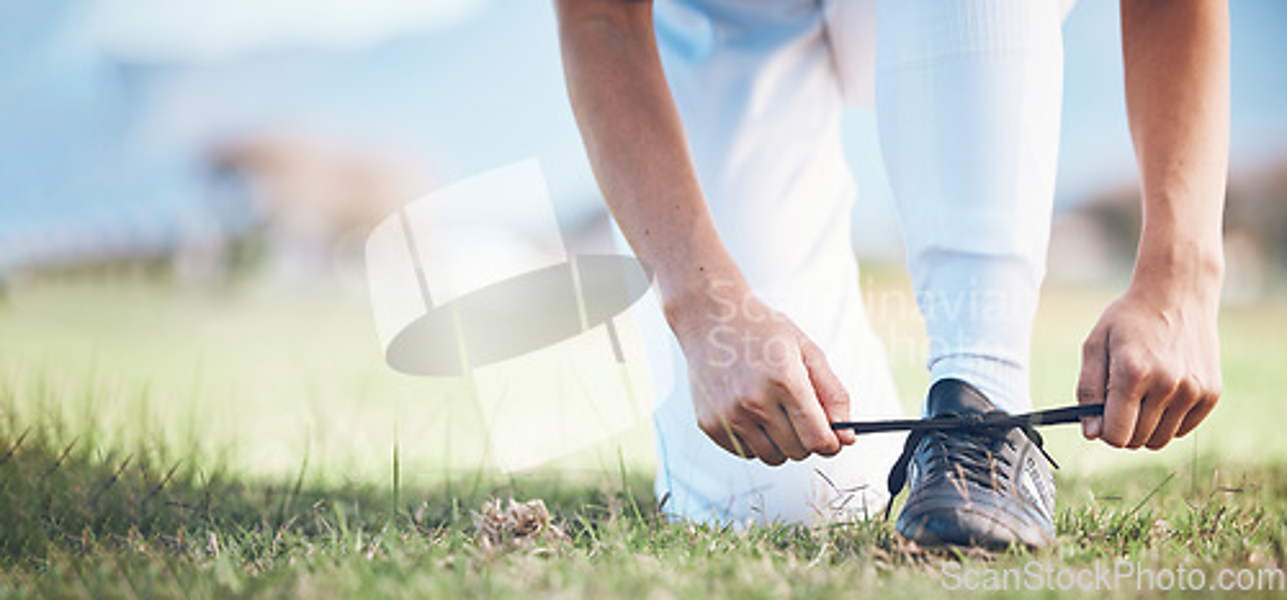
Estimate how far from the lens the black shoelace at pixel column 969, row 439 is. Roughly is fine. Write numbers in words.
Nine hundred seventy-four millimetres

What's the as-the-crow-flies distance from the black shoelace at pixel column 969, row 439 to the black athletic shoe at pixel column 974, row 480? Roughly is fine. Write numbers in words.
Thirty-seven millimetres

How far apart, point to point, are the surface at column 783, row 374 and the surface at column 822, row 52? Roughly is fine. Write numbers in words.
Four hundred ninety-three millimetres

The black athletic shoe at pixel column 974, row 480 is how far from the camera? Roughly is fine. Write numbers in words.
Nine hundred forty-seven millimetres

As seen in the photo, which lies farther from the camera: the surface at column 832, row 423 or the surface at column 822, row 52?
The surface at column 822, row 52

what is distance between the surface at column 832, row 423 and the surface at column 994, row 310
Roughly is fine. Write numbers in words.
One hundred fifty-nine millimetres

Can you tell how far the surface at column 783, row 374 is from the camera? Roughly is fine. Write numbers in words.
Nine hundred twenty-five millimetres

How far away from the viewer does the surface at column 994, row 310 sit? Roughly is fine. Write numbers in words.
One thousand twenty millimetres

